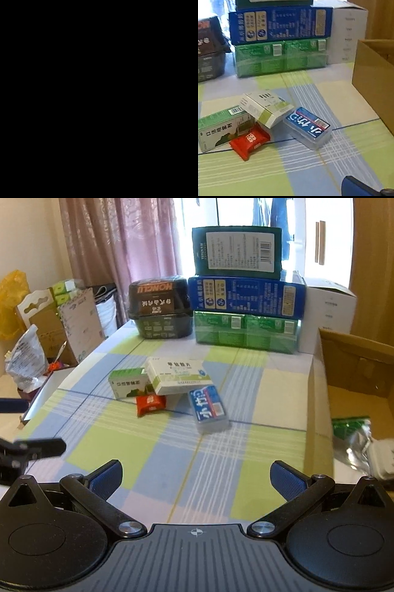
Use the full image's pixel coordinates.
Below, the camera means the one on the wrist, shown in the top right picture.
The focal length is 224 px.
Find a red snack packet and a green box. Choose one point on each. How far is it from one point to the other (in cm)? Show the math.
Red snack packet: at (250, 142), depth ~ 38.7 cm
Green box: at (222, 128), depth ~ 38.3 cm
Gap in the image plane ~ 5.4 cm
Depth gap = 38.7 - 38.3 = 0.4 cm
Total distance = sqrt(gap in the image plane**2 + depth gap**2) = sqrt(5.4**2 + 0.4**2) = 5.4 cm
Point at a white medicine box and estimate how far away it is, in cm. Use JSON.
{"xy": [266, 109], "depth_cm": 35.9}
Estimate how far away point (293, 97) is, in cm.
51.7
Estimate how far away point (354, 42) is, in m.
0.616
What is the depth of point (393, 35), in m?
0.854
